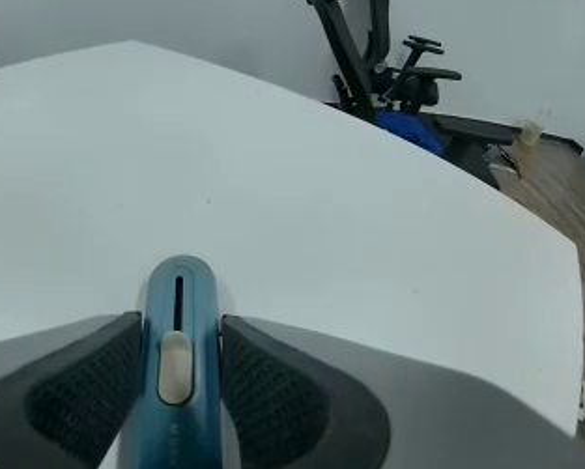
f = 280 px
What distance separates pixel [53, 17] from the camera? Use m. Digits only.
3.455

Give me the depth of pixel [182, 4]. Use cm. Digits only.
442.5

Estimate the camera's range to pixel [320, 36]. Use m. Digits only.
5.854

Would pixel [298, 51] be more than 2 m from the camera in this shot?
Yes

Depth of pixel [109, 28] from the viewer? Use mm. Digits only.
4152

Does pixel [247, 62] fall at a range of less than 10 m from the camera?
Yes

